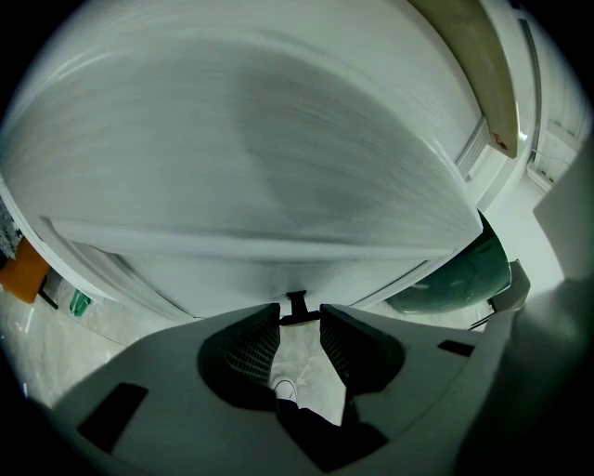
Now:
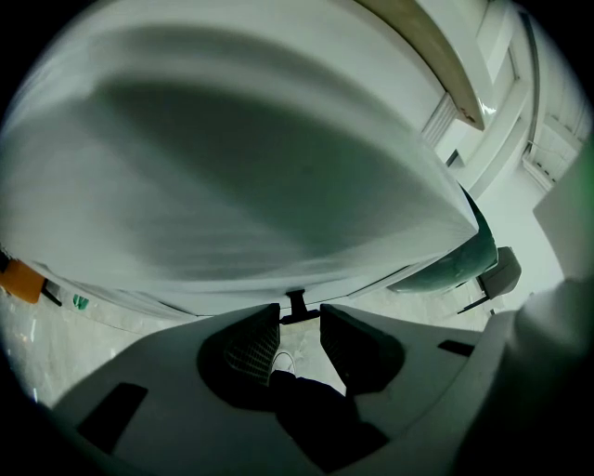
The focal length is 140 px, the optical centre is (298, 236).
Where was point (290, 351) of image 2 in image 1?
[292, 379]
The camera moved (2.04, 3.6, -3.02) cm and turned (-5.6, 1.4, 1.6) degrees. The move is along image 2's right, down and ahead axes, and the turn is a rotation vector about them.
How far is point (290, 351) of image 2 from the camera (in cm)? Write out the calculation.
Match in image 1: (292, 379)
Lens distortion: too large to triangulate
Depth by eye: about 51.3 cm
